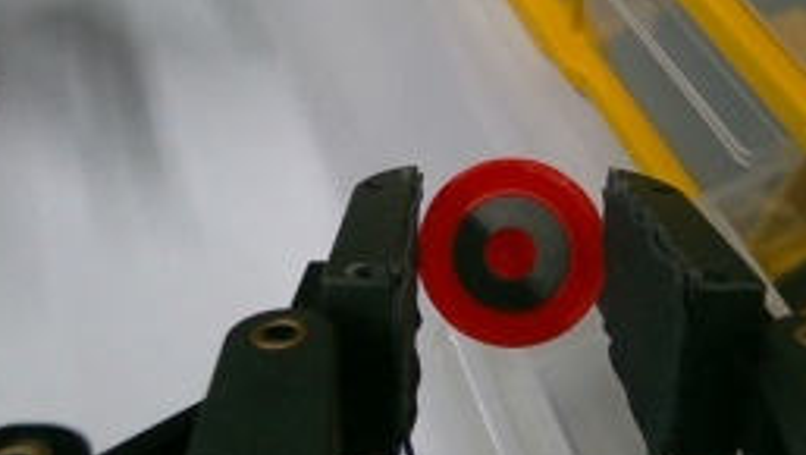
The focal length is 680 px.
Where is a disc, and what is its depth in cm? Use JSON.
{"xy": [512, 224], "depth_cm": 8.7}
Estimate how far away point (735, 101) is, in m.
0.188
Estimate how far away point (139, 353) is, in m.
0.288
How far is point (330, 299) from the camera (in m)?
0.071
